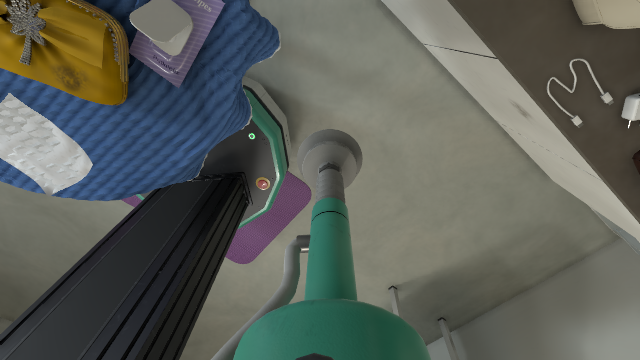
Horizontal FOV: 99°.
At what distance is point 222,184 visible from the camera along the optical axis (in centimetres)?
86.0

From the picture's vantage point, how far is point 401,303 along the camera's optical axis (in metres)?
1.569

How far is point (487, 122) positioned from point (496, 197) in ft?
1.188

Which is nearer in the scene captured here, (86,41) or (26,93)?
(86,41)

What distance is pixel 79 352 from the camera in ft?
1.387

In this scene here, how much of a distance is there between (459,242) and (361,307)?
57.73 inches

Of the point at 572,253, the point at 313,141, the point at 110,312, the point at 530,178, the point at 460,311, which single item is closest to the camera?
the point at 313,141

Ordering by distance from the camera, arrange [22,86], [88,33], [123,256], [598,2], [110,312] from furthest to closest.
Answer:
[123,256], [110,312], [22,86], [598,2], [88,33]

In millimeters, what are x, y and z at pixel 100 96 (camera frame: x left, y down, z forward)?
(301, -114, 379)

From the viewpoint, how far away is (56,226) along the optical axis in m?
1.360

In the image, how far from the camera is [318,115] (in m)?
1.055

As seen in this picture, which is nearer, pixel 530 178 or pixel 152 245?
pixel 152 245

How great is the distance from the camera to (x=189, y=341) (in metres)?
1.808

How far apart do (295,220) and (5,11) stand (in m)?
1.080

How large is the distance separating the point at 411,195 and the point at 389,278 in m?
0.524

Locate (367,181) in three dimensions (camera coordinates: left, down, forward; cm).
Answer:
(-20.4, 0.6, 118.9)

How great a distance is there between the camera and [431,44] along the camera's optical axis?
0.810 metres

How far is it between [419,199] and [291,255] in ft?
3.959

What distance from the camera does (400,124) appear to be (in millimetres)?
1063

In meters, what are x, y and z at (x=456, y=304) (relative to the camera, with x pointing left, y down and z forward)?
(-0.769, 0.702, 1.560)

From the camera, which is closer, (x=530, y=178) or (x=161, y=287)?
(x=161, y=287)

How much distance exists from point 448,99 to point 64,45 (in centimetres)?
104.1

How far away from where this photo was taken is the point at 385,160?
1.139 meters
